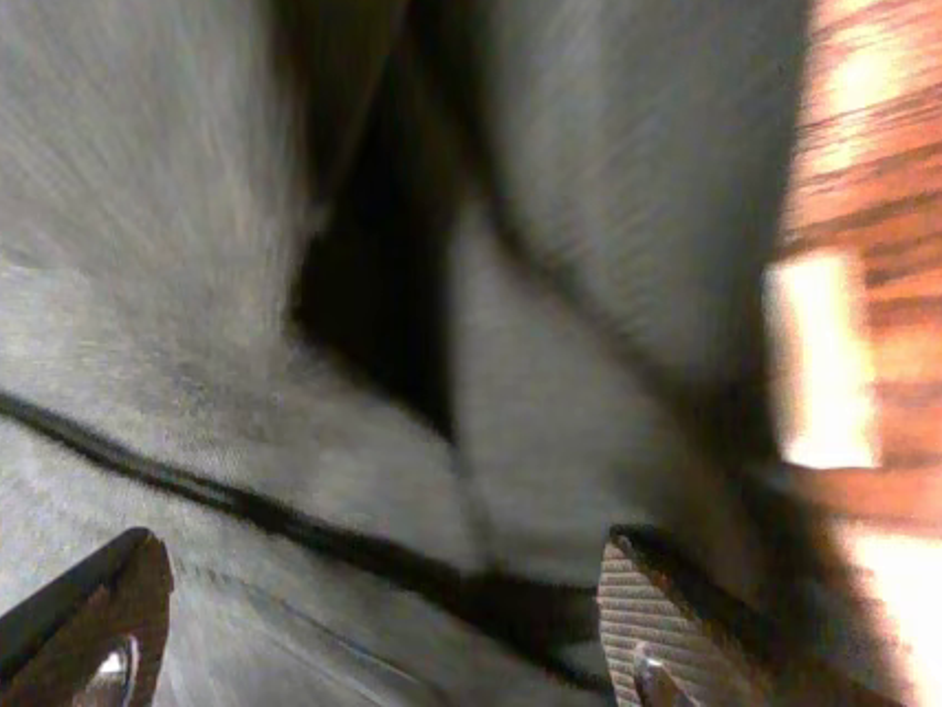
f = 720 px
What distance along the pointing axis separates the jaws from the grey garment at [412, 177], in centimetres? 2.9
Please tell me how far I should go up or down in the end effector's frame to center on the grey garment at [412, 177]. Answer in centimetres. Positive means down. -4.6
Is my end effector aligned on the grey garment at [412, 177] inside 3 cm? No.
